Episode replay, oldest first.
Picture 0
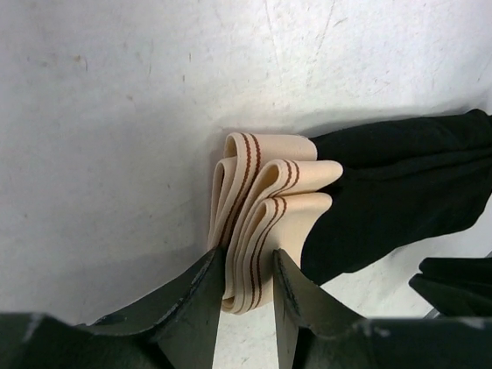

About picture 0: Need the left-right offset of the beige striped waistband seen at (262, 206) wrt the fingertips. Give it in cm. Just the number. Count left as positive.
-0.6

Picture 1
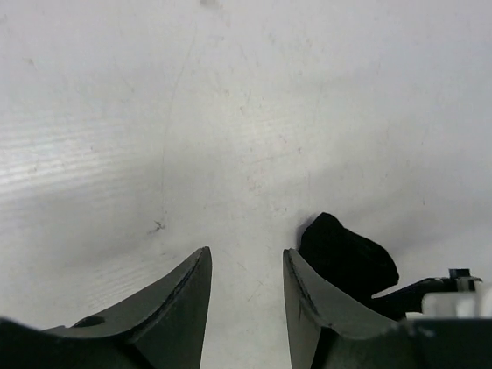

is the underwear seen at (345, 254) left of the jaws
Nope.

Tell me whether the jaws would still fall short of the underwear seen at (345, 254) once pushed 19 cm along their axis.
Nope.

